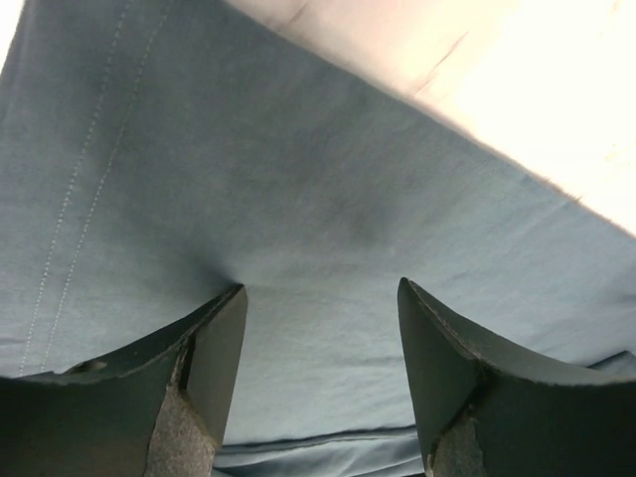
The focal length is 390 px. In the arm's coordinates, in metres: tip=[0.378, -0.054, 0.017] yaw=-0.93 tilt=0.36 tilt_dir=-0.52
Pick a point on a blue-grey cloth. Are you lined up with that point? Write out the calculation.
Blue-grey cloth: pixel (186, 156)
Spot straight below the gripper: (312, 273)
Offset right in the picture: about -0.035 m
Offset up in the picture: about 0.061 m
Picture right, in the arm's axes = (cos(yaw), sin(yaw)) = (cos(-0.93), sin(-0.93)) = (0.598, -0.802)
Picture up, in the arm's axes = (-sin(yaw), cos(yaw)) = (0.802, 0.598)
Move = offset right * picture right + offset up * picture up = -0.035 * (0.598, -0.802) + 0.061 * (0.802, 0.598) = (0.028, 0.065) m
New position = tip + move = (0.378, -0.054) + (0.028, 0.065) = (0.406, 0.011) m
Distance to move = sqrt(0.028^2 + 0.065^2) = 0.071 m
Lined up (within 0.02 m)? 0.071 >= 0.02, so no
